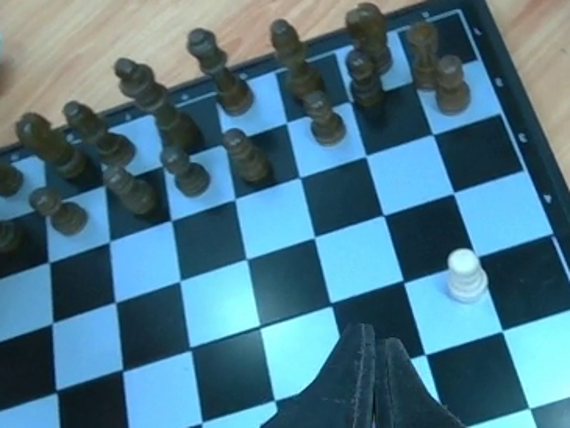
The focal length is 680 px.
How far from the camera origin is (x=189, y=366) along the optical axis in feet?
0.945

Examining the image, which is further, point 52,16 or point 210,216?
point 52,16

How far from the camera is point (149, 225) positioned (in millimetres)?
326

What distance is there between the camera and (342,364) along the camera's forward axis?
0.117m

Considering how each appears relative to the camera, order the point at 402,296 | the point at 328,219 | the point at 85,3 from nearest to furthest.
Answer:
the point at 402,296
the point at 328,219
the point at 85,3

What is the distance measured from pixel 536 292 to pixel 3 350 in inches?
9.34

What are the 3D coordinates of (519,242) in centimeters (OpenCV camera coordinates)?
(9.6, 1.2, 26.6)

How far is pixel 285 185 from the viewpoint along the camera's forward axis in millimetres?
313

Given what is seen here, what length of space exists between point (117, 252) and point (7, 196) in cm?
7.6

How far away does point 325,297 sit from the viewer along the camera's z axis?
28.3cm

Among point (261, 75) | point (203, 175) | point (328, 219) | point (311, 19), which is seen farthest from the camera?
point (311, 19)

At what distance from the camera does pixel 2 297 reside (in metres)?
0.334

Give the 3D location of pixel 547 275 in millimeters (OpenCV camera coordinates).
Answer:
(104, 24, 256)

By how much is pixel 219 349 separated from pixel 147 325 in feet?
0.121

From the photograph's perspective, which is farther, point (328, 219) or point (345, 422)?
point (328, 219)

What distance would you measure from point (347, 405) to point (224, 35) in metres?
0.321

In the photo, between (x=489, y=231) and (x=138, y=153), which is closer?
(x=489, y=231)

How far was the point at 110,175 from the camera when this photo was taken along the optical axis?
312 millimetres

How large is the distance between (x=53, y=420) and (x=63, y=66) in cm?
21.1

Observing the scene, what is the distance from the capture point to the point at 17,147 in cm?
37.4

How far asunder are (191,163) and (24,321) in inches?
4.20

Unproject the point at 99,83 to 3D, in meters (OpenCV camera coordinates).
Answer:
(-0.102, -0.072, 0.401)

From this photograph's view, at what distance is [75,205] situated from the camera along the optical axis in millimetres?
334
